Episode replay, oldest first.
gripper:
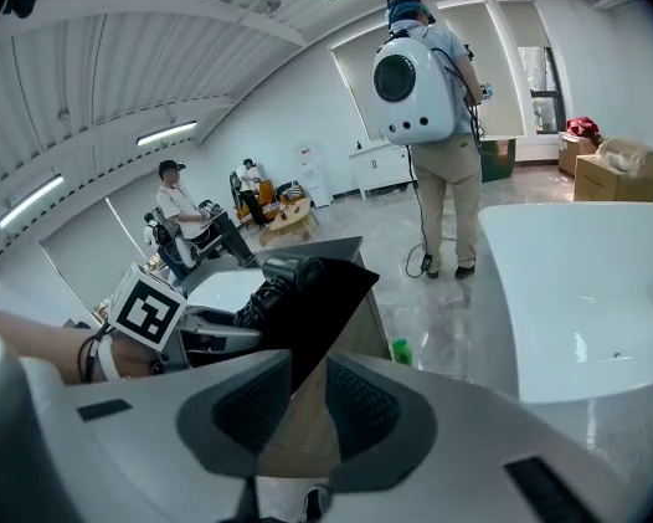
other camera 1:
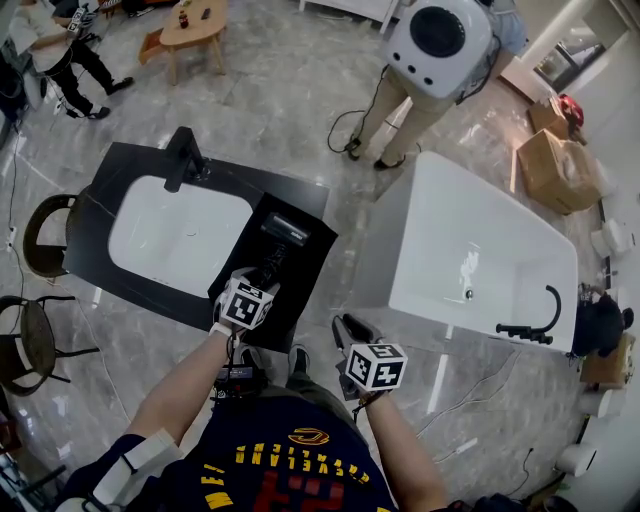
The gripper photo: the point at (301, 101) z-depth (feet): 9
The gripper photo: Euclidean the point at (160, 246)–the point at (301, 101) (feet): 12
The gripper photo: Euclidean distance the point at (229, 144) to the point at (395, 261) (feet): 15
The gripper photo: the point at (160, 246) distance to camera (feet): 9
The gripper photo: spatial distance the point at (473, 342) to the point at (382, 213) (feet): 6
